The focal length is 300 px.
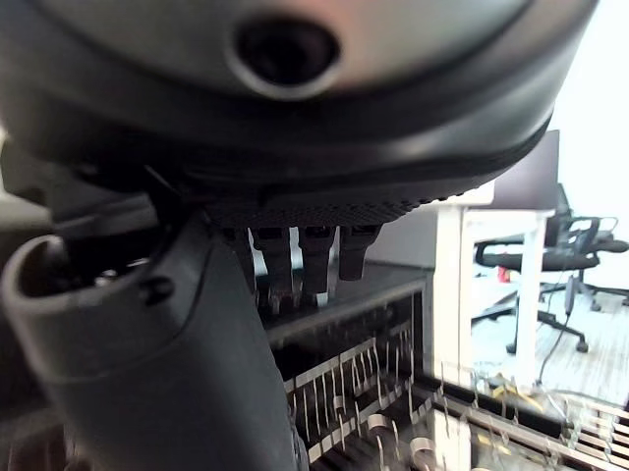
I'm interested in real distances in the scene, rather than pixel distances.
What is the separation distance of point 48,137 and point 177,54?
0.026 meters

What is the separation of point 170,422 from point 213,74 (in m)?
0.059

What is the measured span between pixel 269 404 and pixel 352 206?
0.183ft

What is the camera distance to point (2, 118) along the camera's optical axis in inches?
1.79

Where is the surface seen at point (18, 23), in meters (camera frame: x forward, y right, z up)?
(0.035, -0.037, 0.028)

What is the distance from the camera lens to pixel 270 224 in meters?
0.092

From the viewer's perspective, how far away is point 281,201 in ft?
0.230

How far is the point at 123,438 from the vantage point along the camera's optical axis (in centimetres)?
5.2

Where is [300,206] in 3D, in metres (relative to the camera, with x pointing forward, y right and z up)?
(0.078, -0.003, 0.011)

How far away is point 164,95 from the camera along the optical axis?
4.6cm

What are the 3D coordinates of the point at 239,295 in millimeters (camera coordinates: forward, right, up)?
(63, -16, -10)

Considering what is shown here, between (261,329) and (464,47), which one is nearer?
(464,47)

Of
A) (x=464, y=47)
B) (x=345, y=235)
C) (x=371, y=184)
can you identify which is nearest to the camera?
(x=464, y=47)

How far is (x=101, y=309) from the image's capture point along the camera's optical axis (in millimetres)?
46

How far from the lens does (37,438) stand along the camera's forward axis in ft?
0.560

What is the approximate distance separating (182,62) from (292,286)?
0.489ft

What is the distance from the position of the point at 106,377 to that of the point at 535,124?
0.092 m

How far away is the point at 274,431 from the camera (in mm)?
68

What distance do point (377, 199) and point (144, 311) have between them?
5.6 centimetres

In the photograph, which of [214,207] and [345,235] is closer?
[214,207]

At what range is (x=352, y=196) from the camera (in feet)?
0.234

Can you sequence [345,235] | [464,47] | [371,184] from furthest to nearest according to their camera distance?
[345,235], [371,184], [464,47]

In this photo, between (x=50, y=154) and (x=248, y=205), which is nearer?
(x=50, y=154)
